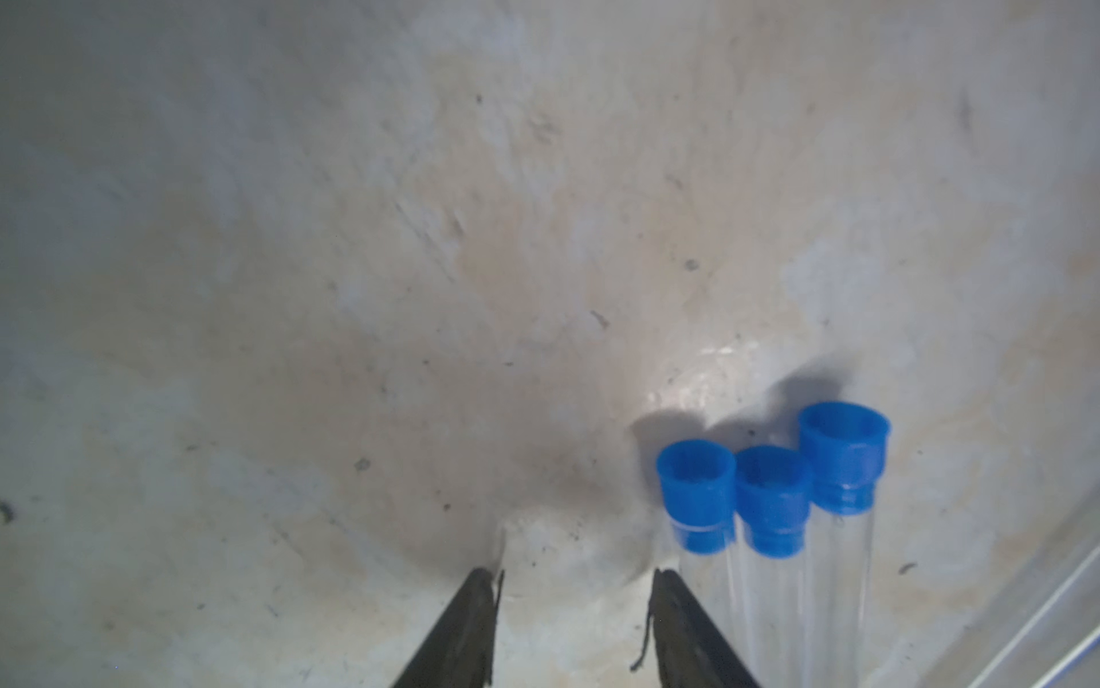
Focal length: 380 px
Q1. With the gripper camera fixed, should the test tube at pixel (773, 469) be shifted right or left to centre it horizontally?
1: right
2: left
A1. 2

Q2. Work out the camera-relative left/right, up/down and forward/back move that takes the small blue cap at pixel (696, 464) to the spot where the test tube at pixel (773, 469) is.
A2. Right: 1.6 centimetres; down: 0.1 centimetres; forward: 0.1 centimetres.

